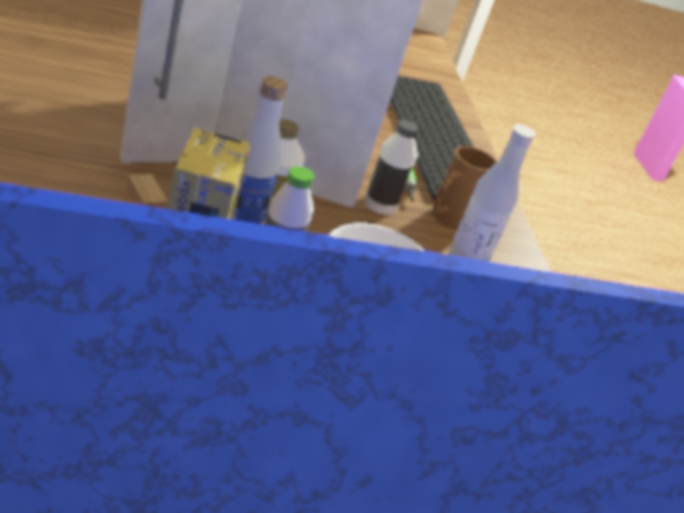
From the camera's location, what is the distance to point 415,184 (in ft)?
4.361

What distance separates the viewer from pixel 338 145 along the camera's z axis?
1209 mm

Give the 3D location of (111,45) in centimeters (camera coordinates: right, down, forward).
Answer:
(-39.4, -36.2, 146.6)

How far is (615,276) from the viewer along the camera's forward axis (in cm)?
272.7

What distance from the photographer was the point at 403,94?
1.599 m

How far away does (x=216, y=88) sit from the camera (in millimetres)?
1179

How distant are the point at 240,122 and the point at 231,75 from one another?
71mm

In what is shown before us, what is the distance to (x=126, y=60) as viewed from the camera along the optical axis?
56.61 inches

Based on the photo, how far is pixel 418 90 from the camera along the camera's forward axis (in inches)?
64.59

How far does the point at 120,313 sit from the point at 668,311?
453 mm

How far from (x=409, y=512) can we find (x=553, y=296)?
0.295 m

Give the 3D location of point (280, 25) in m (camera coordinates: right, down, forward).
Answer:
(-0.082, -0.309, 1.125)

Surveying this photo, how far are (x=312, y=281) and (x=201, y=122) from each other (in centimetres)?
61.5

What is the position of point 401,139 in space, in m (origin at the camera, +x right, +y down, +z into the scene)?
(0.087, -0.170, 1.210)

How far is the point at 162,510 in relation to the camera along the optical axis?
80.5 cm

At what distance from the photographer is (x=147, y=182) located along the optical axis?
113.6 cm
